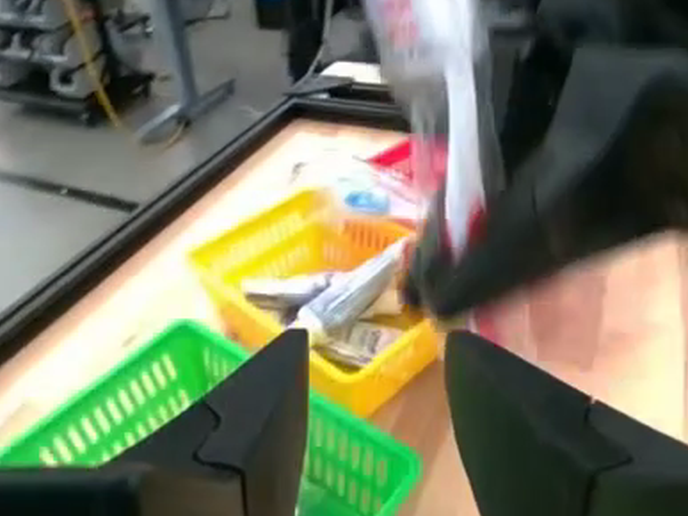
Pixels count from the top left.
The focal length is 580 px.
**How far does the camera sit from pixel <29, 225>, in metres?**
Approximately 2.101 metres

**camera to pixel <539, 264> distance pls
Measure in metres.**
Approximately 0.149 metres

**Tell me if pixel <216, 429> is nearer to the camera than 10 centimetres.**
Yep

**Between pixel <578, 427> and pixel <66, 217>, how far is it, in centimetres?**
Approximately 233.7 centimetres

